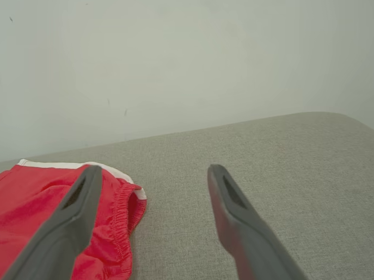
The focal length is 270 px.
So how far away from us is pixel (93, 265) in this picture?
22.0 centimetres
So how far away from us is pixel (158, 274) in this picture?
24.1 centimetres
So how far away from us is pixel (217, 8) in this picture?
53.7 centimetres
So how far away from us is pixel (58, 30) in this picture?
52.6 centimetres
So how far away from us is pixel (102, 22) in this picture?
52.9 centimetres
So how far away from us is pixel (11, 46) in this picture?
52.9 centimetres
